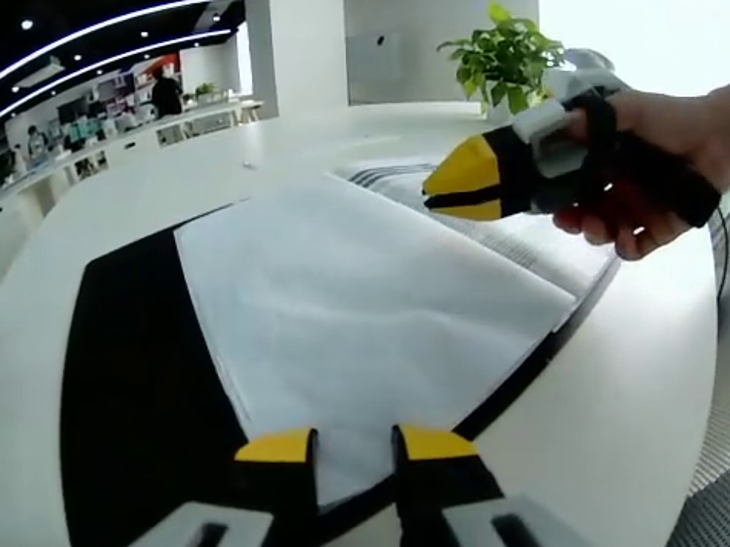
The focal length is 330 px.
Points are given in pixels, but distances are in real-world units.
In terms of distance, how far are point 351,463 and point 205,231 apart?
24.9cm

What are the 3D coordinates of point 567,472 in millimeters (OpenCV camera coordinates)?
(86, 82, 96)

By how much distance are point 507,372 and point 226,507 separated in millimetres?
130

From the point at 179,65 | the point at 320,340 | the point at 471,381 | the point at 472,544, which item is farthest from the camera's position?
the point at 179,65

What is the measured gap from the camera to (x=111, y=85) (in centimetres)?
292.3

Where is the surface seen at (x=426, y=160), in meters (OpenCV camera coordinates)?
(0.084, -0.153, 0.414)

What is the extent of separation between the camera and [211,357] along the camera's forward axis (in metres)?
0.155

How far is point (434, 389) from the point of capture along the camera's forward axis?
0.442 ft

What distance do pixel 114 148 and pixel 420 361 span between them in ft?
7.774

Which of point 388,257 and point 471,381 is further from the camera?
point 388,257

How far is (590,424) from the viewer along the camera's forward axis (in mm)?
112

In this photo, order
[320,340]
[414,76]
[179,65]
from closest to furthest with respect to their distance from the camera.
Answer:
[320,340], [414,76], [179,65]

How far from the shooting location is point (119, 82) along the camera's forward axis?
299.2 cm

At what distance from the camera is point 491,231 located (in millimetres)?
238

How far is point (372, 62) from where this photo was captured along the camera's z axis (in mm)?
2927

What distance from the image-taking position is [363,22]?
287.2 cm

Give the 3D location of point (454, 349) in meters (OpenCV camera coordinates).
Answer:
(0.044, 0.037, 0.151)

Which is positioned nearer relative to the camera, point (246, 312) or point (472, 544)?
point (472, 544)

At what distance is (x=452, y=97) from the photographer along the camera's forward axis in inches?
100.29

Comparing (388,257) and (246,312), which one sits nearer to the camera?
(246,312)

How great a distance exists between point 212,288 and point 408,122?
70.8 centimetres

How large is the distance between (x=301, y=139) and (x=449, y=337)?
1.859ft

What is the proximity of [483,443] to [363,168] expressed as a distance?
318 mm
